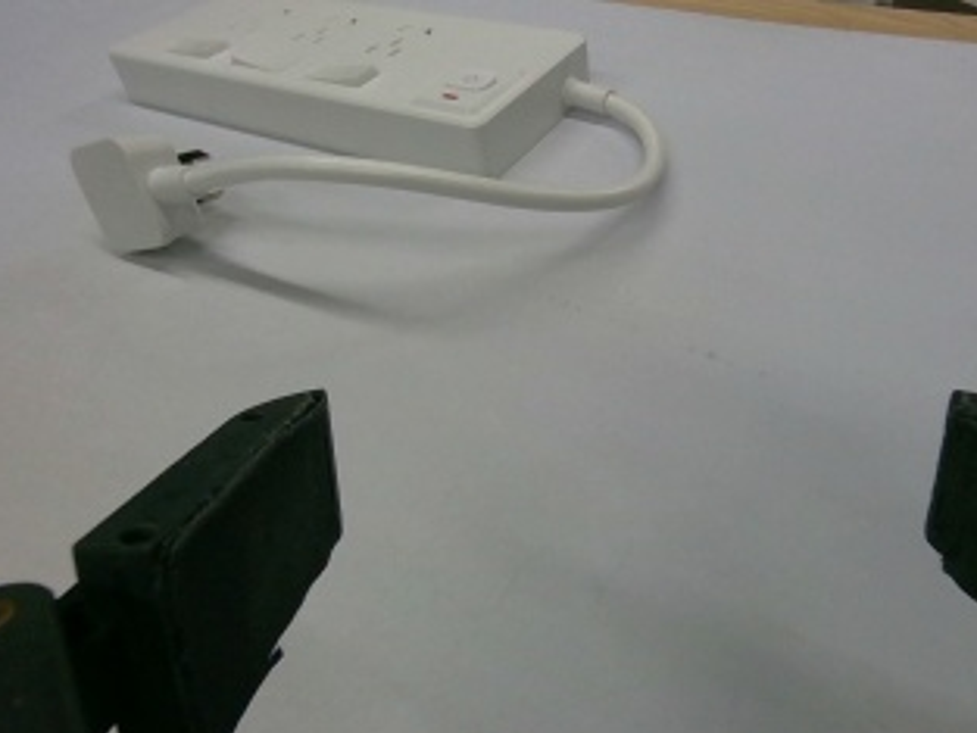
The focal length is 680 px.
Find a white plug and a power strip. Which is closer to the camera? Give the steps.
White plug: pixel (142, 216), depth ≈ 22.0 cm
Power strip: pixel (388, 85), depth ≈ 26.2 cm
Comparison: 22.0 < 26.2
Answer: white plug
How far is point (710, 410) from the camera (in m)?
0.17
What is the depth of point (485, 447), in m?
0.17
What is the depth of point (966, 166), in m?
0.24
